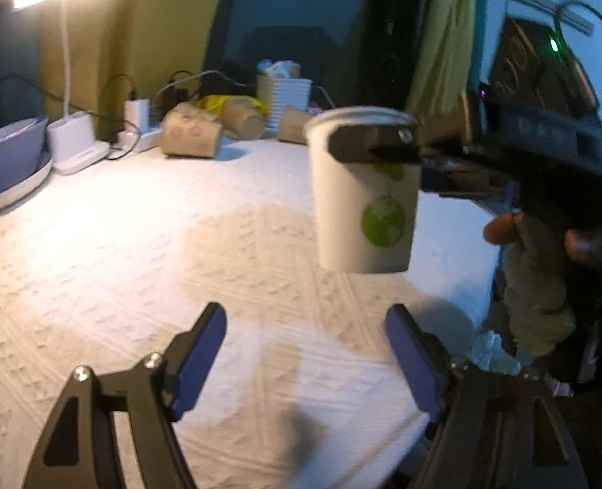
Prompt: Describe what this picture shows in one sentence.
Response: A white paper cup with a green design is held by a gripper above a table covered with a white textured cloth, with brown cups, a white basket and cables at the back and another gripper's jaws in the foreground.

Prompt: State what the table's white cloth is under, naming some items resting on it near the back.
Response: The white cloth is under some brown cups and a white ribbed basket.

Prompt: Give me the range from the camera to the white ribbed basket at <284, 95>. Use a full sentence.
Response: The white ribbed basket at <284, 95> lies at roughly 527 mm from the camera.

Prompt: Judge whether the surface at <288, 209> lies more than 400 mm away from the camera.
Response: no

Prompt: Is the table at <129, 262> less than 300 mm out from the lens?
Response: yes

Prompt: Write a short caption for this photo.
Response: Gripper holding a paper cup over a table

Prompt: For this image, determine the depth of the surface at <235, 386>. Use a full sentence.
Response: The surface at <235, 386> lies at roughly 131 mm from the camera.

